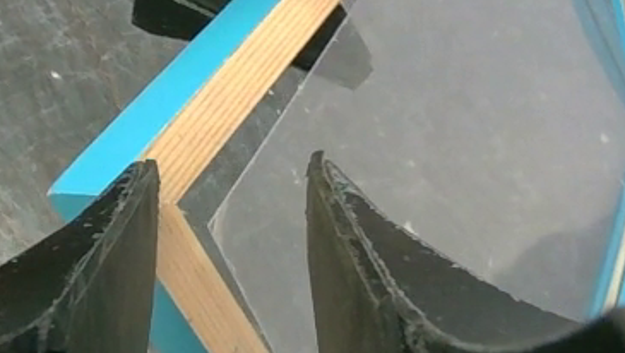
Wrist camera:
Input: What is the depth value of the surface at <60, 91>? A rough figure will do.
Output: 400 millimetres
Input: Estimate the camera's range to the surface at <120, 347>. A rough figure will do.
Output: 97 millimetres
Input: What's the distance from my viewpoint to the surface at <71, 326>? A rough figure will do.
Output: 72 millimetres
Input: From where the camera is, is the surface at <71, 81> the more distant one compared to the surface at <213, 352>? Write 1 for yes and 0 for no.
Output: 1
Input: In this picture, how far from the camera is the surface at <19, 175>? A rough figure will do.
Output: 370 millimetres
